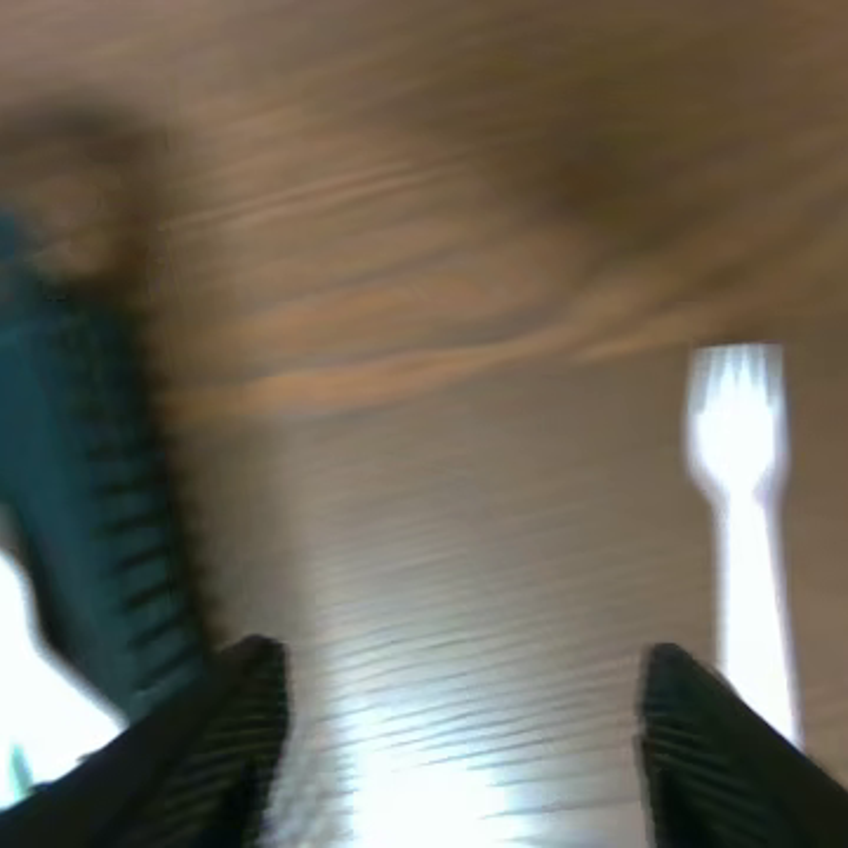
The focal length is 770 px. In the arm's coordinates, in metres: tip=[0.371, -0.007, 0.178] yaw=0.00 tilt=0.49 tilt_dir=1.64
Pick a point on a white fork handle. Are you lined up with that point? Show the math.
White fork handle: at (757, 670)
Where the gripper would land: (481, 543)
Offset right in the image ≈ 0.101 m
Offset up in the image ≈ -0.045 m
Image right, in the arm's axes = (cos(yaw), sin(yaw)) = (cos(0.00), sin(0.00)) = (1.000, 0.000)
Image up, in the arm's axes = (-sin(yaw), cos(yaw)) = (0.000, 1.000)
Move = offset right × image right + offset up × image up = 0.101 × (1.000, 0.000) + (-0.045) × (0.000, 1.000) = (0.101, -0.045) m
Target = tip + move = (0.371, -0.007) + (0.101, -0.045) = (0.472, -0.052) m
Distance to move = √(0.101² + (-0.045)²) = 0.111 m
Lined up (within 0.02 m)? 0.111 ≥ 0.02, so no
